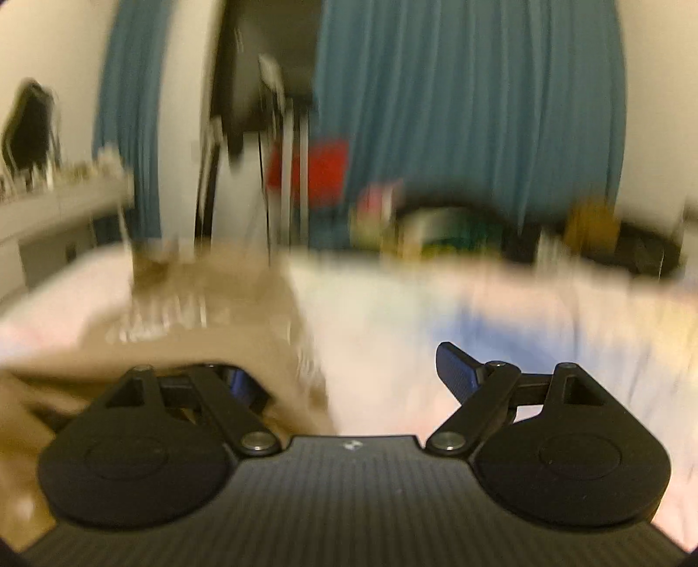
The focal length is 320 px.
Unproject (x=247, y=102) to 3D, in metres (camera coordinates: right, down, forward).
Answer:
(-0.612, -0.957, 1.583)

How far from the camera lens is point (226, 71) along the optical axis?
1502 millimetres

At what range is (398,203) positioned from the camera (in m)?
1.17

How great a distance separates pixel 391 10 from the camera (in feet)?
3.86

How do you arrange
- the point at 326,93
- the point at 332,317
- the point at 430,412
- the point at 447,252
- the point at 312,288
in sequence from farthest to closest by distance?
1. the point at 326,93
2. the point at 447,252
3. the point at 312,288
4. the point at 332,317
5. the point at 430,412

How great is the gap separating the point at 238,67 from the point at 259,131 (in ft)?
1.56

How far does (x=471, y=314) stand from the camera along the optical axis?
43.1 centimetres

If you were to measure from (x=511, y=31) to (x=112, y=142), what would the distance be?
2277 mm

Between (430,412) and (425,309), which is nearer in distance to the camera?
(430,412)

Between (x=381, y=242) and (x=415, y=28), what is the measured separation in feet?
3.51

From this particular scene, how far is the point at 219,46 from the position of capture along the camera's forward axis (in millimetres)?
1430

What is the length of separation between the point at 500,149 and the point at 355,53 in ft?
2.78

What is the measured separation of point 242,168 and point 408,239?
98.0 cm

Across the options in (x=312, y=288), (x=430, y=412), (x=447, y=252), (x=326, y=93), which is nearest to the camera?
(x=430, y=412)

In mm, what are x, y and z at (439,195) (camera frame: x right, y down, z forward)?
(309, -279, 1136)

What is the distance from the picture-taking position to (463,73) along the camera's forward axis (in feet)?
4.25

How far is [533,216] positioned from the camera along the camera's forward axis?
5.051ft

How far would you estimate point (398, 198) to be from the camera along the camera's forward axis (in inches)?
46.33

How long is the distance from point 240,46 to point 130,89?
692mm

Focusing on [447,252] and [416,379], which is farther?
[447,252]

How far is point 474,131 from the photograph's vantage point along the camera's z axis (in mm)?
1406

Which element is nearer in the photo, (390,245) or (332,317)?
(332,317)

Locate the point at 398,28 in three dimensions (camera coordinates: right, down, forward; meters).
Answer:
(0.206, -1.157, 1.210)
